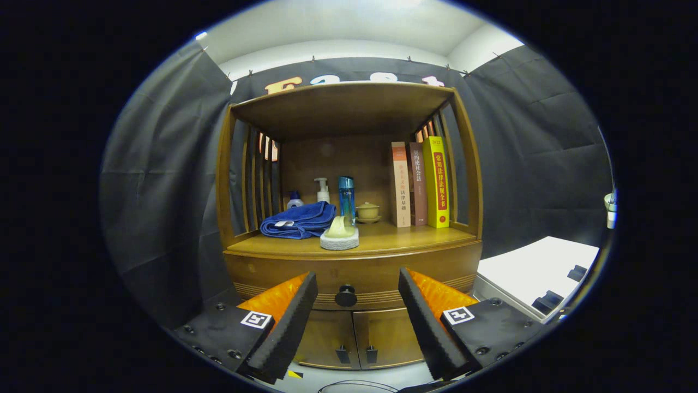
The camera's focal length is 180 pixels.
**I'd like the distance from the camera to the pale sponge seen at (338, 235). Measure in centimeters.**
Somewhere near 33.5 cm.

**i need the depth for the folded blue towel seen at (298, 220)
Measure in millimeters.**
Around 443 mm.

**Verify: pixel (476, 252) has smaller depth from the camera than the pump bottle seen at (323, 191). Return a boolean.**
True

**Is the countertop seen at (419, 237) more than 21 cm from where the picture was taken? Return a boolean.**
True

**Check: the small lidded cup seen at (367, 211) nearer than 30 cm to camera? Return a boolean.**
False

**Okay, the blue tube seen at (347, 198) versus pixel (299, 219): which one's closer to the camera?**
Going with pixel (299, 219).

